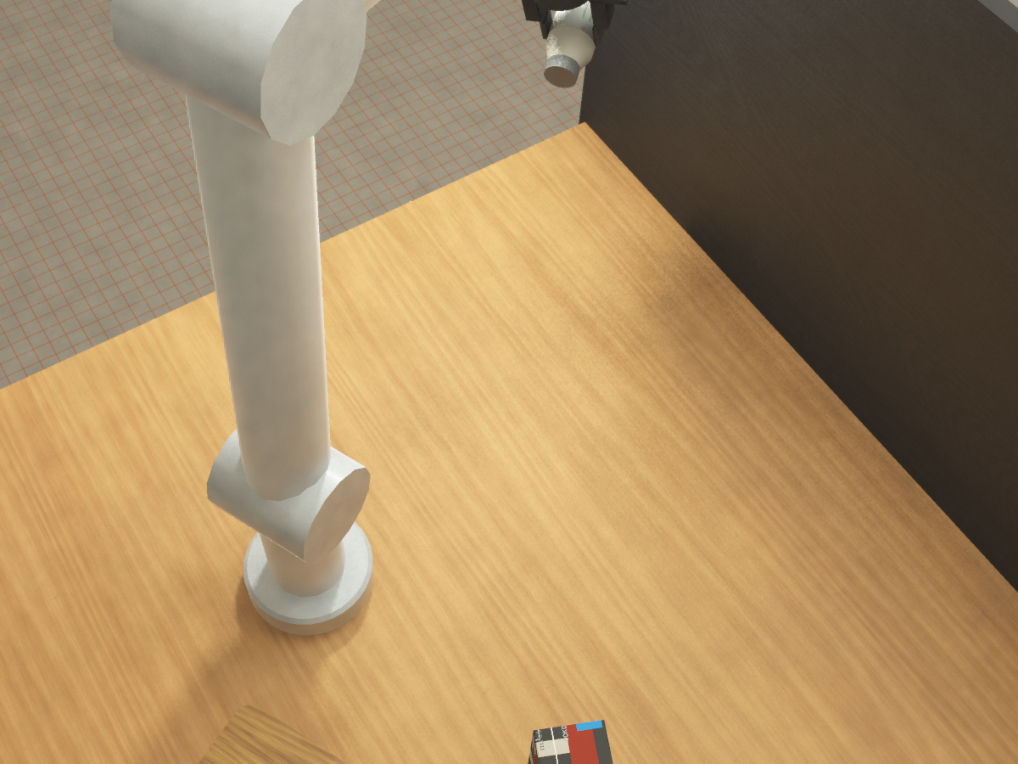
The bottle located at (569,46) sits 42.9 in from the camera.
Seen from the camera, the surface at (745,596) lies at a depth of 47.5 in.
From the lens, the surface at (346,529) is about 42.0 in away.
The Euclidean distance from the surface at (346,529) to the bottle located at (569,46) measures 18.4 in.
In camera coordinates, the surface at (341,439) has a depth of 50.7 in.
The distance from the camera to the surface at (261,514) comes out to 39.6 in.
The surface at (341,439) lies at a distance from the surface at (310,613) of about 8.3 in.
